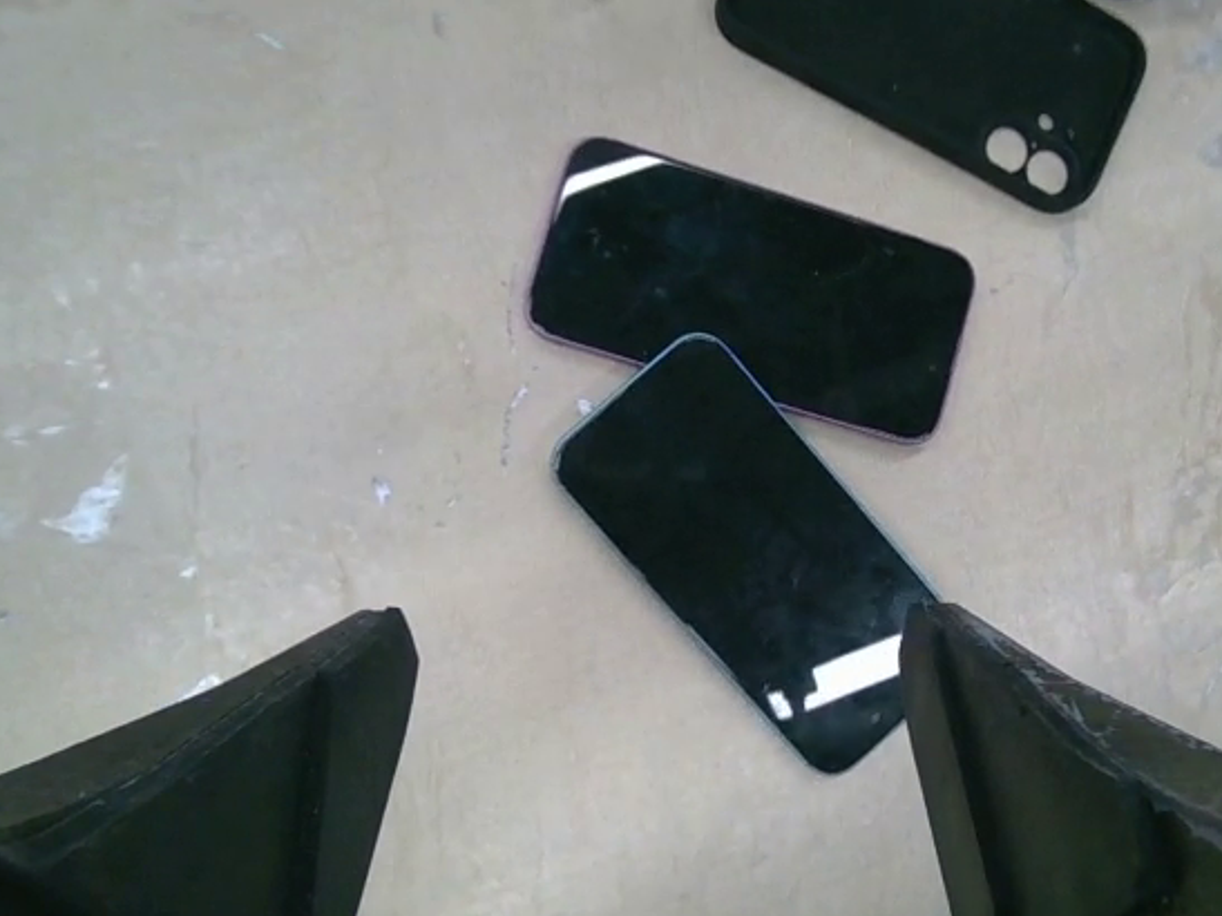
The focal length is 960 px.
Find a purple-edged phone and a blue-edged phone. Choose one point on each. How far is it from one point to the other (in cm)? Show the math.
Purple-edged phone: at (751, 284), depth ≈ 32.4 cm
Blue-edged phone: at (747, 550), depth ≈ 32.3 cm
Offset in the image plane ≈ 8.9 cm
Depth offset = 32.4 − 32.3 = 0.1 cm
Total distance = √(offset in the image plane² + depth offset²) = √(8.9² + 0.1²) = 8.9 cm
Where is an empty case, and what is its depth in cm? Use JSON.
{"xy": [930, 52], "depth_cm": 34.2}
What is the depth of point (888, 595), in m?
0.33
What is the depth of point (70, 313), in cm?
29.7
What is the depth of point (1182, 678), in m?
0.35
